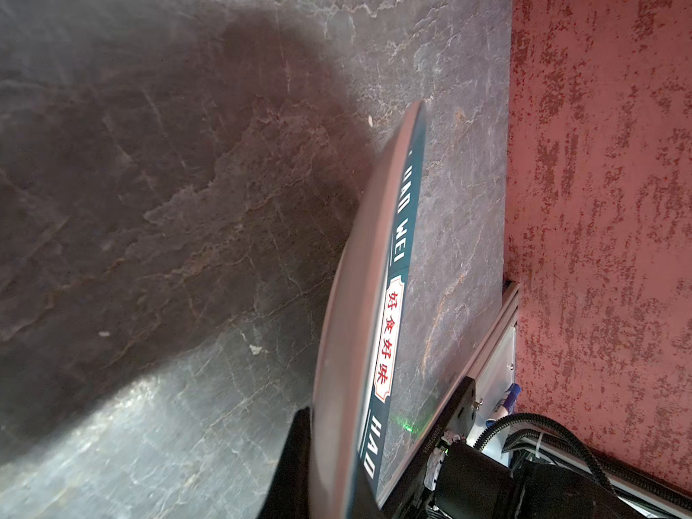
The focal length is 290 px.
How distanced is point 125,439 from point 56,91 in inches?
4.25

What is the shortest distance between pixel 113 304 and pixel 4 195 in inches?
1.55

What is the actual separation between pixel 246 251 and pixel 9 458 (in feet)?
0.305

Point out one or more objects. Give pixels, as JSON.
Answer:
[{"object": "teal-banded plate", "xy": [356, 336]}]

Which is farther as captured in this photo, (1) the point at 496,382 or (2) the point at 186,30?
(1) the point at 496,382

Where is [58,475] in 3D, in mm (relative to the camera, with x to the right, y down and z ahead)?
(-92, 65, 85)

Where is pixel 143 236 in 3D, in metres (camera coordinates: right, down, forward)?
(-0.071, -0.007, 0.095)

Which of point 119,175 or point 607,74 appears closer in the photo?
point 119,175

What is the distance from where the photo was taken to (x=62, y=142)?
0.077 m

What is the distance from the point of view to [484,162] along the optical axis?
0.331 m

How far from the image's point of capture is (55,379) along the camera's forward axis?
0.268 ft

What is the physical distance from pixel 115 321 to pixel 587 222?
527 mm

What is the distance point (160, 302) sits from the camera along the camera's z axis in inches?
4.00

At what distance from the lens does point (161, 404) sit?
0.106m

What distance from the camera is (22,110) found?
0.230ft

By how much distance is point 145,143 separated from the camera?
0.303 ft

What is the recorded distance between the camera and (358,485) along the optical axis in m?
0.065

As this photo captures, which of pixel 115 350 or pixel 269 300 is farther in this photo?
pixel 269 300
